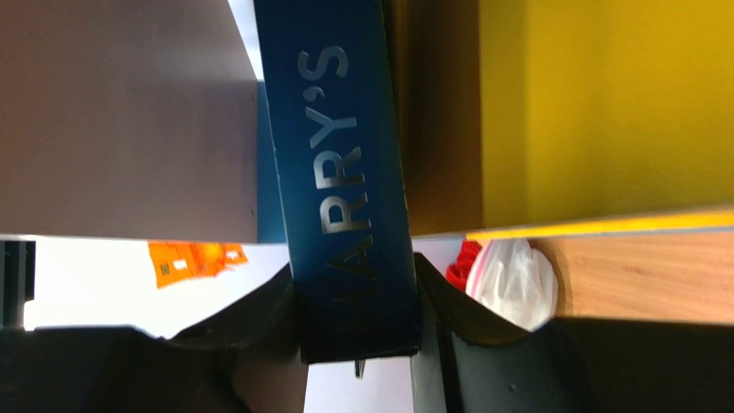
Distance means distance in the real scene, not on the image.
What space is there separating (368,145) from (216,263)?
0.903ft

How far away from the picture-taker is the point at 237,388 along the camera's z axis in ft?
0.192

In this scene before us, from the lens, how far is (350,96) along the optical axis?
100 millimetres

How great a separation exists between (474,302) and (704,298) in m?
0.356

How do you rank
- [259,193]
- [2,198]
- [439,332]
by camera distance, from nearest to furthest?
1. [439,332]
2. [2,198]
3. [259,193]

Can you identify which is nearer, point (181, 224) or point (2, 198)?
point (2, 198)

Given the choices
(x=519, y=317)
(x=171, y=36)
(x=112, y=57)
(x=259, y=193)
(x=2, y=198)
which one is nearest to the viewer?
(x=2, y=198)

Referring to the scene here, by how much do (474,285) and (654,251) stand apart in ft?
0.750

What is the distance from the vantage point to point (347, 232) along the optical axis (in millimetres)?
102

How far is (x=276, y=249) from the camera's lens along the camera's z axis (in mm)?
865

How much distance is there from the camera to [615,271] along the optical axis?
42.2 centimetres

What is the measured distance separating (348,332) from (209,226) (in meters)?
0.205

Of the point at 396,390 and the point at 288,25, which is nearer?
the point at 288,25

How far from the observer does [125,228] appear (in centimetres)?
16.2

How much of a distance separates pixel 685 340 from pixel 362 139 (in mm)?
79

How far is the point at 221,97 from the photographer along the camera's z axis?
12.21 inches

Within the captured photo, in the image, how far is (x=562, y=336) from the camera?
3.8cm

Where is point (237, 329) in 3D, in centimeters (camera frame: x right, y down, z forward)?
(-2.4, 2.3, 7.2)

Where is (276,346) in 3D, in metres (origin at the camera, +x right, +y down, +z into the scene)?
(-0.020, 0.031, 0.083)

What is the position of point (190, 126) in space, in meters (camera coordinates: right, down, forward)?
(-0.114, -0.052, 0.243)

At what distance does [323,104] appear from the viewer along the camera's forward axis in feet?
0.329

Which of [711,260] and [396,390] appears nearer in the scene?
[711,260]
